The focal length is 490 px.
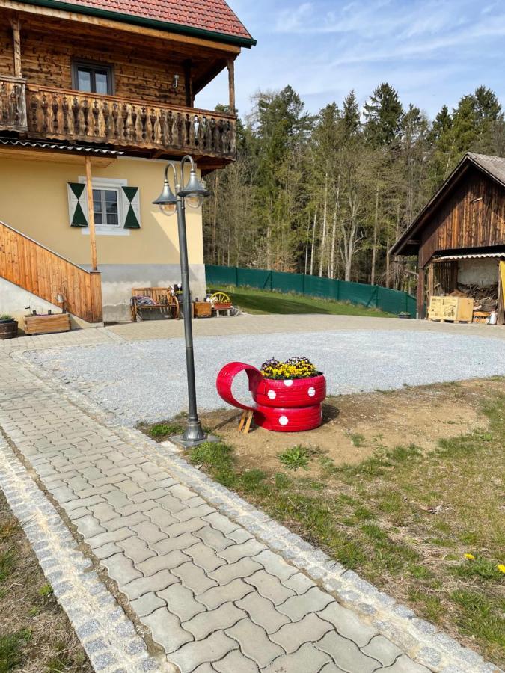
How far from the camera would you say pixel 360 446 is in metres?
4.74

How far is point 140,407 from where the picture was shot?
6109 mm

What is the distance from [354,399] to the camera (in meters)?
6.43

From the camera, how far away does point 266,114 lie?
50000 mm

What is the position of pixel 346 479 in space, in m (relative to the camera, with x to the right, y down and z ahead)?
(0.77, 1.18, 4.01)

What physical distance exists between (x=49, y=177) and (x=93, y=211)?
1680 mm

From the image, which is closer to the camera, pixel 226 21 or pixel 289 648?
pixel 289 648

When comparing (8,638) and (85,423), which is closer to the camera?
(8,638)

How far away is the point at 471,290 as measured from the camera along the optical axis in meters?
21.0

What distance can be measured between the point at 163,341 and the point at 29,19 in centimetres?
919

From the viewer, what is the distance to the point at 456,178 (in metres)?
19.9

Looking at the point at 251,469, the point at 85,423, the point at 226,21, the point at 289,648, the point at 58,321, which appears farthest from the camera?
the point at 226,21

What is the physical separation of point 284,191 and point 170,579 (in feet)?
132

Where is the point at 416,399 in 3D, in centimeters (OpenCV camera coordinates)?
(216, 83, 643)

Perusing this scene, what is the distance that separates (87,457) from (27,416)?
64.9 inches

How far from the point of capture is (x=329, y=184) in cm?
3566

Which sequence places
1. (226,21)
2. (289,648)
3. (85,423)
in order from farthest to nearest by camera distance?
(226,21) > (85,423) > (289,648)

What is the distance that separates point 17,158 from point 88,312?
175 inches

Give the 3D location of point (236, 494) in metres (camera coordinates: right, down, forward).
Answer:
(-0.12, 1.21, 3.72)

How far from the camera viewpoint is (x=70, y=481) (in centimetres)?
399

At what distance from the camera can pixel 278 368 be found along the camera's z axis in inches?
203

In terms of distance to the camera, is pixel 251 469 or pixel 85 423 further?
pixel 85 423

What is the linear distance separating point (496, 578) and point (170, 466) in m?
2.61
